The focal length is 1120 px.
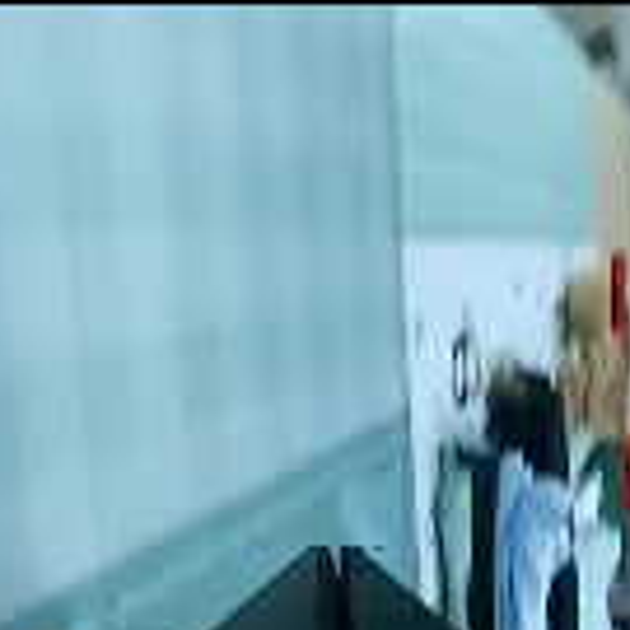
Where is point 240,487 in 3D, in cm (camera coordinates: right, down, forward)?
(-3.7, 8.5, 54.8)

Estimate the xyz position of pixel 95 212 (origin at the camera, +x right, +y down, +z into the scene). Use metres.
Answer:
(-0.083, -0.039, 0.435)

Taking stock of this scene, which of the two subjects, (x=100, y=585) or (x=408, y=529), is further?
(x=408, y=529)

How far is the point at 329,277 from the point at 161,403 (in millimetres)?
211

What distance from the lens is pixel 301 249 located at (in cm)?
62.8

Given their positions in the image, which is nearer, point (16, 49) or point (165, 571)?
point (16, 49)

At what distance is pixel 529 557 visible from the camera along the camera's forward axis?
87.3cm

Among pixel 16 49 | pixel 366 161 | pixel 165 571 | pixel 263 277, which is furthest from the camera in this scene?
pixel 366 161

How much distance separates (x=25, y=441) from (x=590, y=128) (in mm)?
1559

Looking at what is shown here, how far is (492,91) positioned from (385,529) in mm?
532

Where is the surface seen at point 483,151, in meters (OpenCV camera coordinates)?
(0.159, -0.154, 1.071)

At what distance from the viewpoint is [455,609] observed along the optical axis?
843mm

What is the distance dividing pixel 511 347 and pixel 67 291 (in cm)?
79.3

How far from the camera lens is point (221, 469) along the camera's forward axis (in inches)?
20.83

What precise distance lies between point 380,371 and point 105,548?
0.346 m

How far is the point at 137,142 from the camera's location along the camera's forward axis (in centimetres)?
46.4

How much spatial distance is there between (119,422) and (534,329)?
89.8cm

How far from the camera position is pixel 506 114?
3.887 ft

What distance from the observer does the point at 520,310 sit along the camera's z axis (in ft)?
3.978

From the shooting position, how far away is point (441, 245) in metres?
0.912

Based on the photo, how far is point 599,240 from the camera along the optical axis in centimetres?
198.7

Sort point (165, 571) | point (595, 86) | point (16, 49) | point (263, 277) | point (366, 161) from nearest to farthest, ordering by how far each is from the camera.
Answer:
1. point (16, 49)
2. point (165, 571)
3. point (263, 277)
4. point (366, 161)
5. point (595, 86)

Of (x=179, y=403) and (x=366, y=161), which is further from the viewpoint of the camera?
(x=366, y=161)
